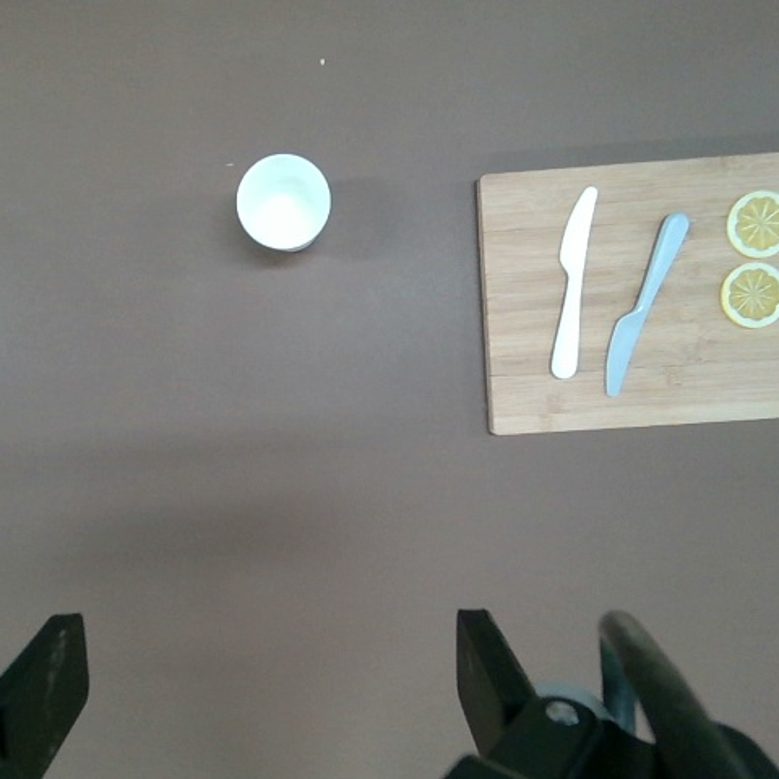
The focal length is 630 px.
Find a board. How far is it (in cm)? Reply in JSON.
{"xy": [658, 312], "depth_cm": 56.9}
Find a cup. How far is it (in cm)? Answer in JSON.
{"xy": [283, 200], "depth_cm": 54.9}
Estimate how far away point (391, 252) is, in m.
0.588
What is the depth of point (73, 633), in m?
0.141
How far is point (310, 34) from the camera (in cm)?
57.9
